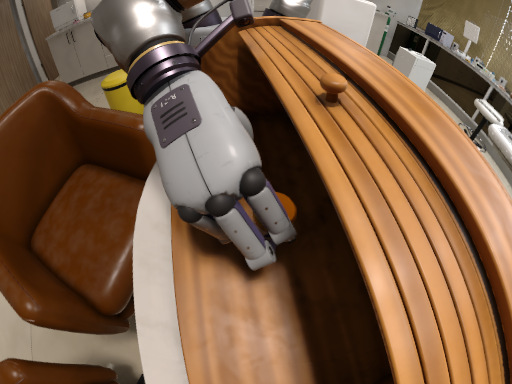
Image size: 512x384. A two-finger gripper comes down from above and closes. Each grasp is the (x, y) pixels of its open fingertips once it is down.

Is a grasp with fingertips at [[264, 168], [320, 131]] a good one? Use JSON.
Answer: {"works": false, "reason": "misses"}

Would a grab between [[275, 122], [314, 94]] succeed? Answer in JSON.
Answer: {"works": false, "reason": "finger_hits_object"}

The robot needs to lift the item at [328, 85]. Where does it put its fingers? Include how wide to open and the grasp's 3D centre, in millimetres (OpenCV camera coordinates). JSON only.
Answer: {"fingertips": [[301, 92], [364, 101]], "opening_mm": 38, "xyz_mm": [45, -56, 116]}

